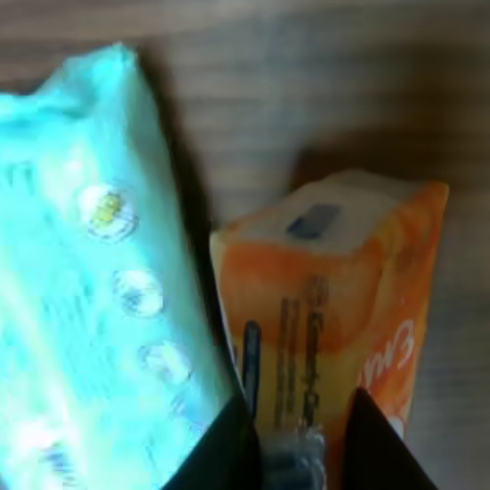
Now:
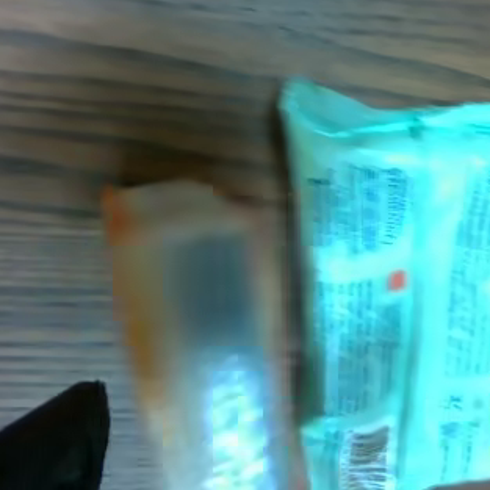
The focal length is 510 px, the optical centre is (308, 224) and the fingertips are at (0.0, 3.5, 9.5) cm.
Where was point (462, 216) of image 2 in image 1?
out of view
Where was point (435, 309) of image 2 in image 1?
[26, 332]
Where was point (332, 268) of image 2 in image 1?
out of view
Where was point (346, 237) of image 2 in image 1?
out of view
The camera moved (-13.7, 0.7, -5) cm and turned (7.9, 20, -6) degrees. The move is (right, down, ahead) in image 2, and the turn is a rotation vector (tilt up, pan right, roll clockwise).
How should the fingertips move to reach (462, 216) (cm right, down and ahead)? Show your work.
In image 1: out of view, so can't triangulate
Estimated depth ≈ 12.6 cm
Right of the camera = (x − centre x) × depth ÷ focal length = (462 − 308) × 12.6 ÷ 510 = 3.8 cm
Down from the camera = (y − centre y) × depth ÷ focal length = (216 − 224) × 12.6 ÷ 510 = -0.2 cm
From the fingertips = (right, down, depth) − fingertips = (3.8, -0.2, 12.6) − (0.0, 3.5, 9.5) = (3.8, -3.7, 3.1) cm
Between the fingers? no
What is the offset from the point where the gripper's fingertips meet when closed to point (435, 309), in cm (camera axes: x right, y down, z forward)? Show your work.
In image 1: (26, 332)
Lens distortion: small
With the camera's turn undone = (26, 332) rotated by (-7.9, -20, 6) degrees = (-321, 406)
Parallax in x = -321 − 435 = -756 px
Pixels from centre = -321 − 308 = -629 px
Depth = (focal length × move right − pixels from centre × move ahead) ÷ parallax = (510 × (-13.7) − (-629) × (-5)) ÷ (-756) = (-6987 − 3145) ÷ (-756) = -10132 ÷ (-756) = 13.4 cm
Right of the camera = (x − centre x) × depth ÷ focal length = (435 − 308) × 13.4 ÷ 510 = 3.3 cm
Down from the camera = (y − centre y) × depth ÷ focal length = (309 − 224) × 13.4 ÷ 510 = 2.2 cm
From the fingertips = (right, down, depth) − fingertips = (3.3, 2.2, 13.4) − (0.0, 3.5, 9.5) = (3.3, -1.3, 3.9) cm
Between the fingers? no
